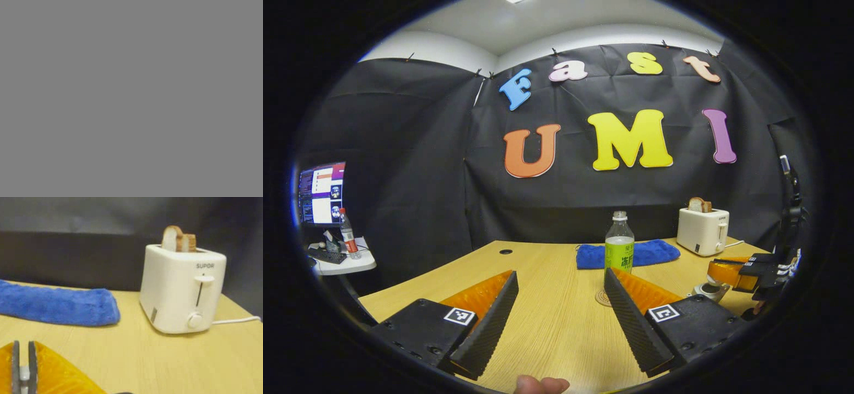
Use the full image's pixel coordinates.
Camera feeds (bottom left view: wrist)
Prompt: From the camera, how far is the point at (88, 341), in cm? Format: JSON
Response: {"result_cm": 36.3}

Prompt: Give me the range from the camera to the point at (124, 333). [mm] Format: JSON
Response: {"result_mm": 409}

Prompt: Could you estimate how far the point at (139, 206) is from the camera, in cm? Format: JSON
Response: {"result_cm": 54.7}

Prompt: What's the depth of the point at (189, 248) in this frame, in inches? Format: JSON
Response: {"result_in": 17.3}

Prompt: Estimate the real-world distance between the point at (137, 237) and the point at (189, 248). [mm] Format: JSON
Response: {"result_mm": 186}

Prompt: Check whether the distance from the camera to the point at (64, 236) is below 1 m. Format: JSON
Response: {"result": true}

